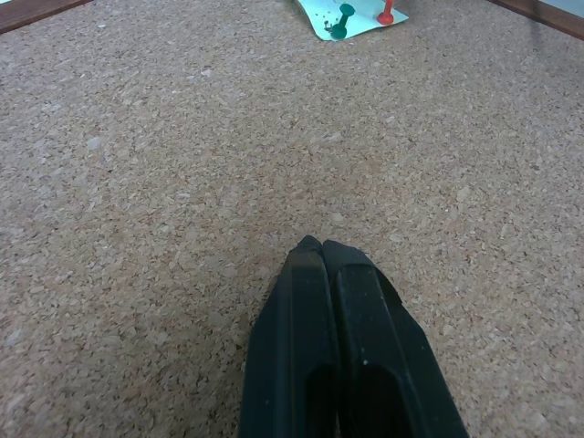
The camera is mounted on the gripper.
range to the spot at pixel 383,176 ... 12 cm.
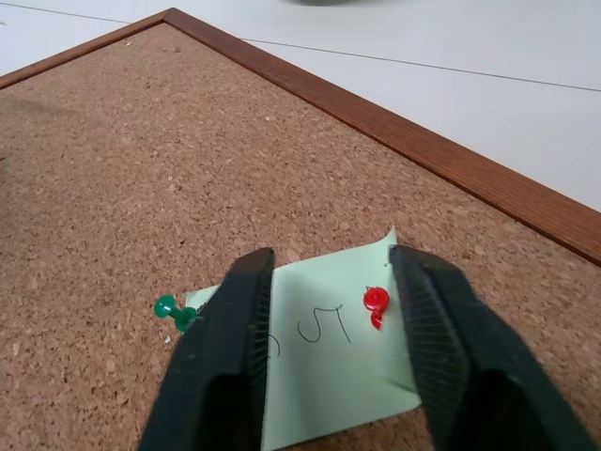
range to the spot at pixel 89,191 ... 16 cm.
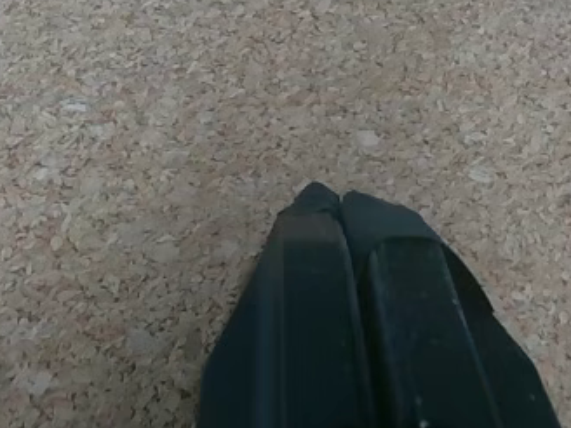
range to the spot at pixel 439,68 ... 12 cm.
